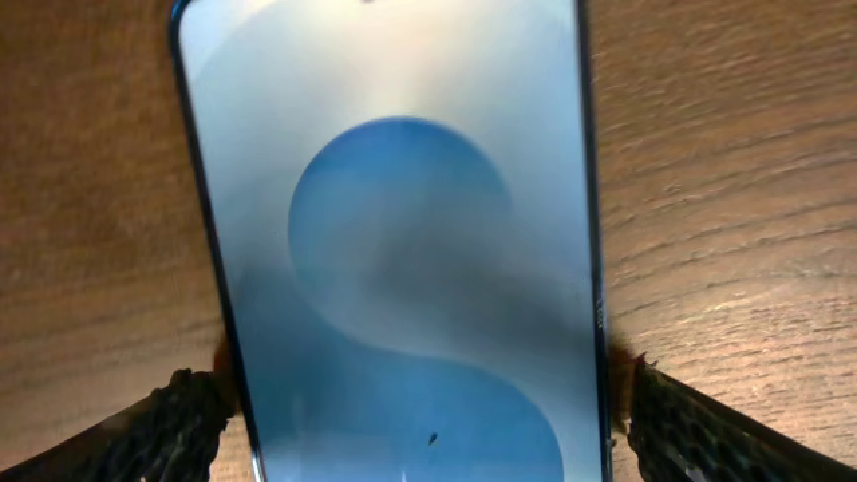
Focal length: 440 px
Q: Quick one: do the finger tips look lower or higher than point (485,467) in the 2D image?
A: higher
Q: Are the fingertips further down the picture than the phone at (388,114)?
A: yes
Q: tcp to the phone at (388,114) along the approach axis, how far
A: about 0.021 m
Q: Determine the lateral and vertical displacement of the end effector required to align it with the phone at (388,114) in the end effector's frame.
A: left by 0.007 m / up by 0.056 m
